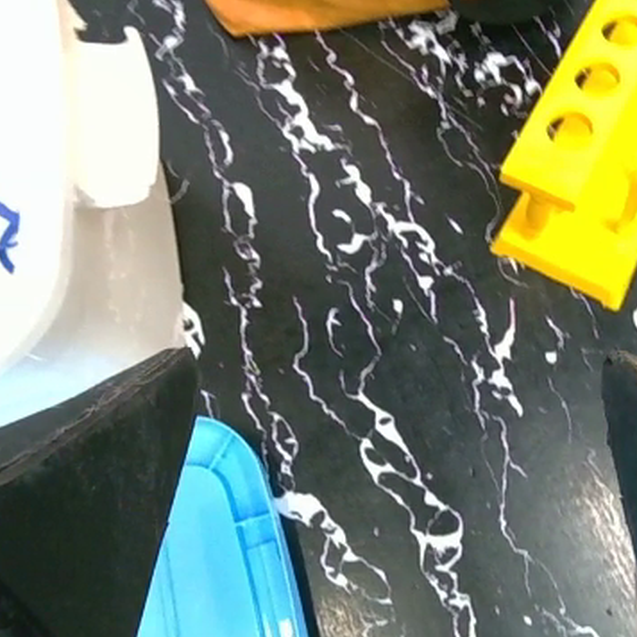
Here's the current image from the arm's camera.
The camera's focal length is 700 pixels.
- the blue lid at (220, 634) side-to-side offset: 8.9cm left
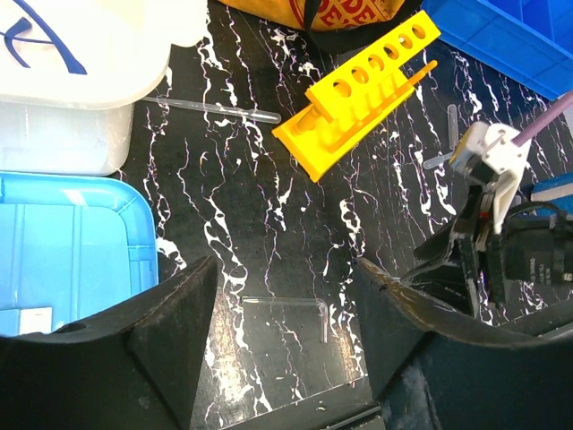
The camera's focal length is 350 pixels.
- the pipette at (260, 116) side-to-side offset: 3.2cm left
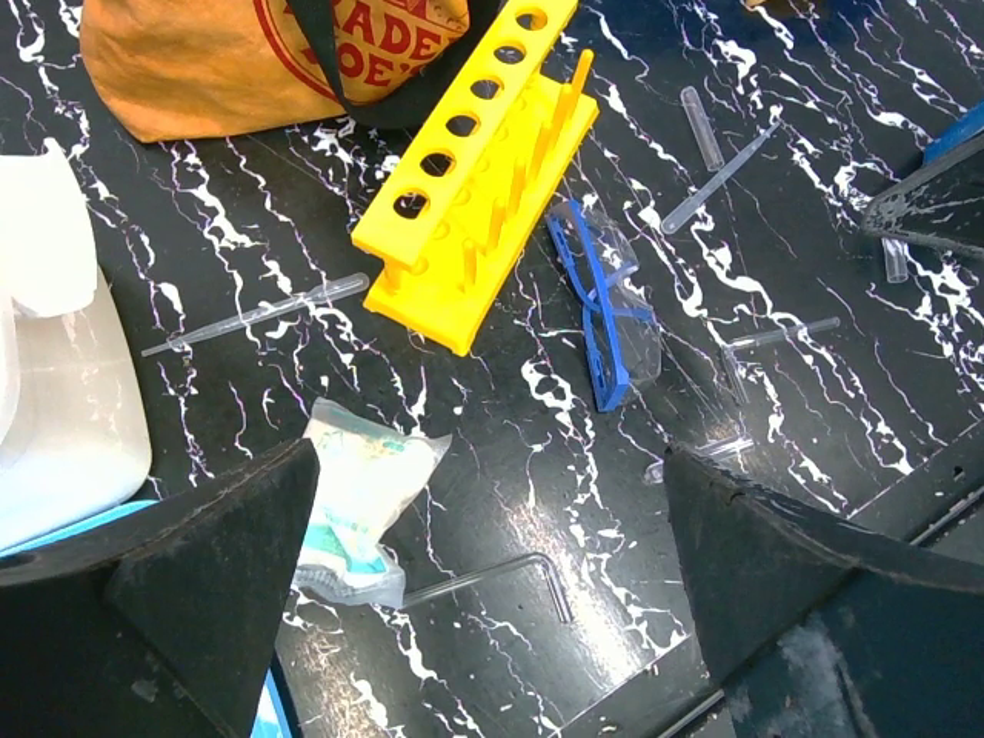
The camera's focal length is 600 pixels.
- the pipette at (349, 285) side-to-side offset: 10.0cm left
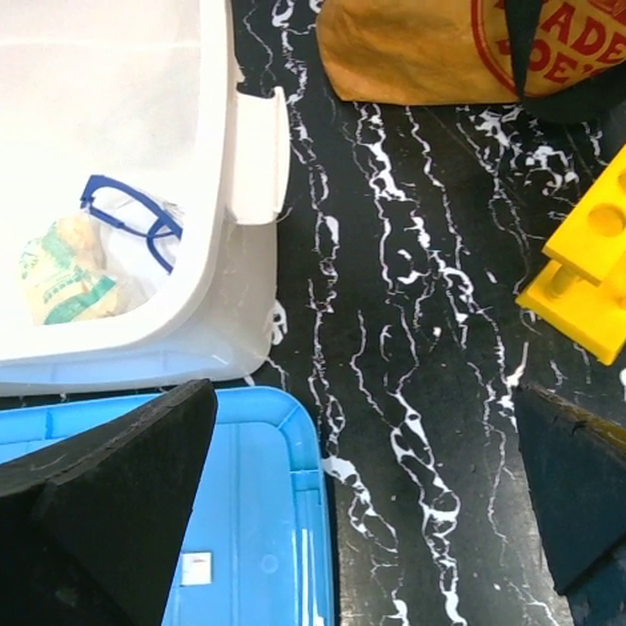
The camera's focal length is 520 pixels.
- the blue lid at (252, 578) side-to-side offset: 7.5cm left
